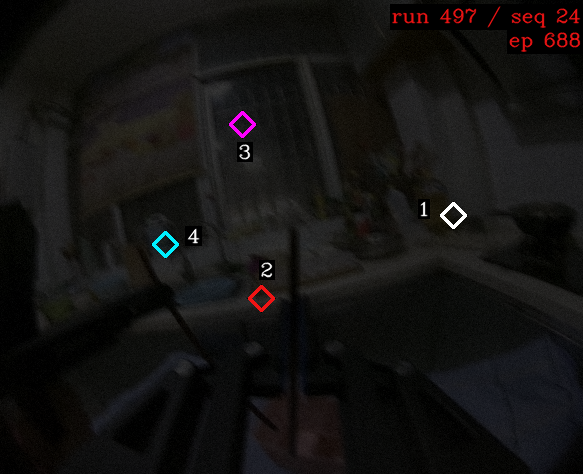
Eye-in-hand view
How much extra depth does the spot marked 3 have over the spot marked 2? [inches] approx. 22.4 in
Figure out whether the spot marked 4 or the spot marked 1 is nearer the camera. the spot marked 1
